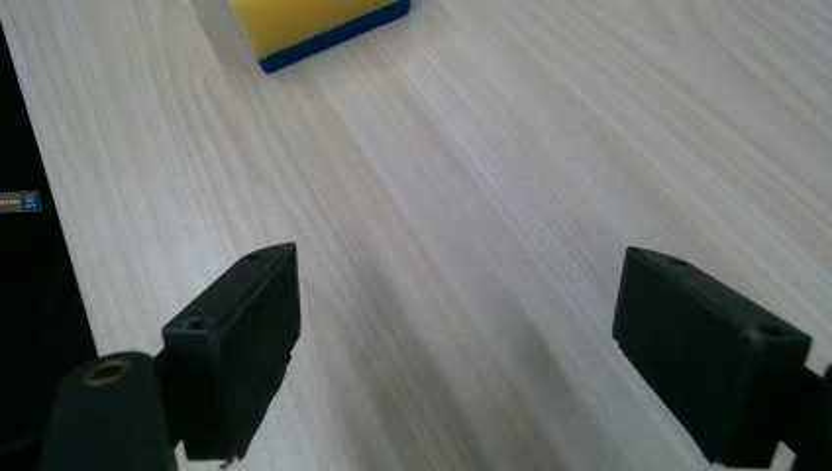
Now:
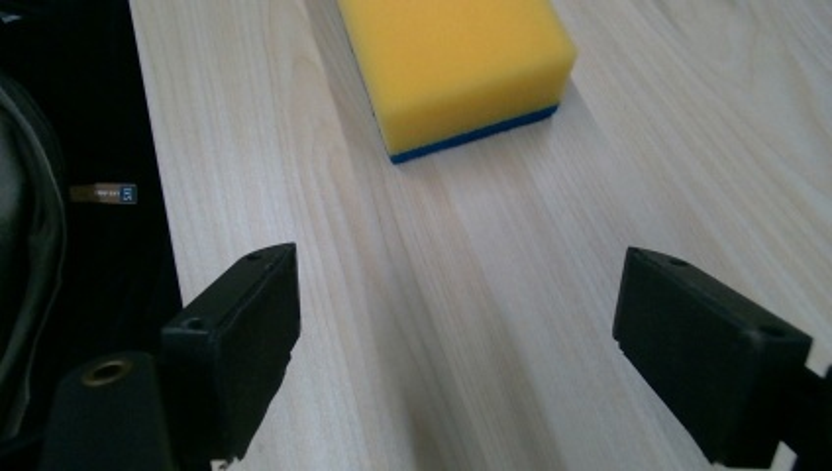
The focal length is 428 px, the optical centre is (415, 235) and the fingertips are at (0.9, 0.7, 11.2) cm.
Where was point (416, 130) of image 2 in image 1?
[277, 26]
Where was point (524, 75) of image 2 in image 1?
out of view
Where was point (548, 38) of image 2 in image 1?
out of view
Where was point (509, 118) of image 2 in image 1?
[367, 12]
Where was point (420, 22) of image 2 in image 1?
out of view
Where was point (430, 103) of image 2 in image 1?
out of view
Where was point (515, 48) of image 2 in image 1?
out of view
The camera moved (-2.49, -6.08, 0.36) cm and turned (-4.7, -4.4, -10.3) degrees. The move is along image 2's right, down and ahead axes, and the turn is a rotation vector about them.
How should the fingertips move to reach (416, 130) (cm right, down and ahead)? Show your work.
Same point in image 1: (277, 26)
Lens distortion: small
Corrected for the turn = (277, 26) rotated by (4.7, 4.4, 10.3) degrees = (350, -34)
Parallax in y = -34 - 130 = -164 px
Pixels from centre = -34 - 235 = -269 px
Depth = (focal length · move down - pixels from centre · move ahead) / parallax = (428 · (-6.08) - (-269) · 0.36) / (-164) = (-2602.24 - (-96.84)) / (-164) = -2505.4 / (-164) = 15.3 cm
Right of the camera = (x - centre x) · depth / focal length = (416 - 415) · 15.3 / 428 = 0.0 cm
Down from the camera = (y - centre y) · depth / focal length = (130 - 235) · 15.3 / 428 = -3.8 cm
From the fingertips = (right, down, depth) - fingertips = (0.0, -3.8, 15.3) - (0.9, 0.7, 11.2) = (-0.9, -4.5, 4.1) cm
If I closed now, would that point be between the fingertips? no
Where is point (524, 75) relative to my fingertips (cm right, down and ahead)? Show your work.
Same point in image 1: out of view, so can't triangulate
Depth by eye ≈ 14.0 cm
Right of the camera = (x - centre x) · depth / focal length = (524 - 415) · 14.0 / 428 = 3.6 cm
Down from the camera = (y - centre y) · depth / focal length = (75 - 235) · 14.0 / 428 = -5.2 cm
From the fingertips = (right, down, depth) - fingertips = (3.6, -5.2, 14.0) - (0.9, 0.7, 11.2) = (2.7, -5.9, 2.8) cm
If I closed now, would that point be between the fingertips? no
